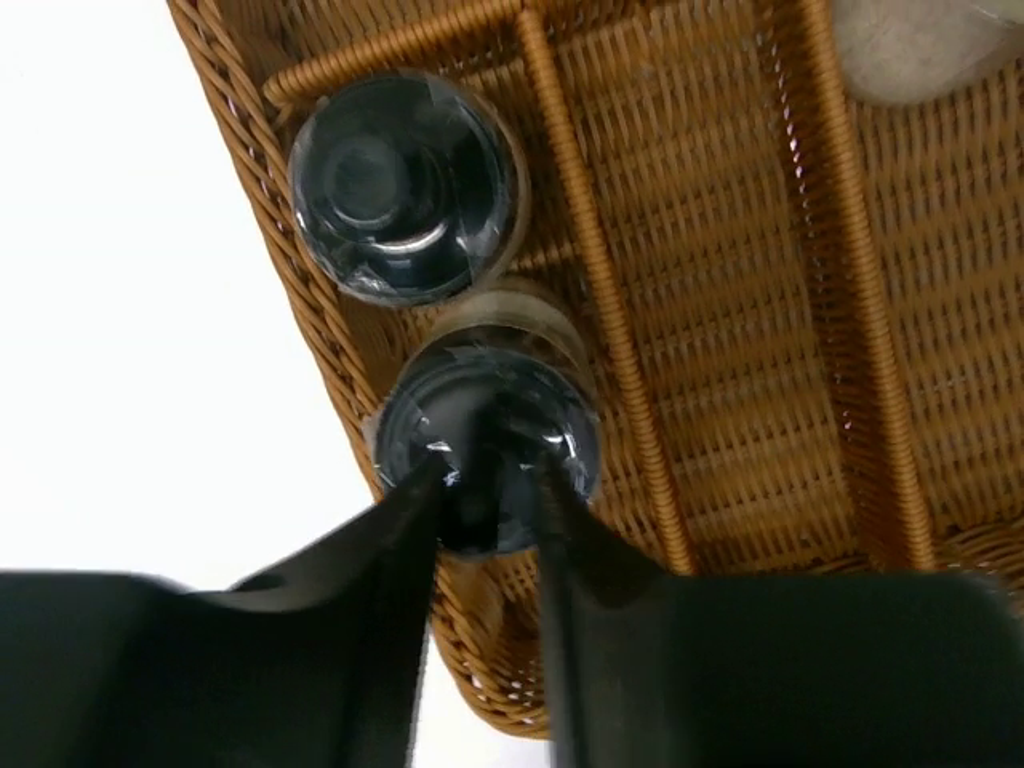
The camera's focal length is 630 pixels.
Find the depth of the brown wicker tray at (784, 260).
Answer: 25.5cm.
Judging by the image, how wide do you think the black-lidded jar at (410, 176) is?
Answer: 6.0cm.
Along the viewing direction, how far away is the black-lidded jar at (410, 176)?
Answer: 13.9cm.
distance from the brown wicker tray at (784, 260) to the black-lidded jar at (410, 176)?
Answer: 17.7cm.
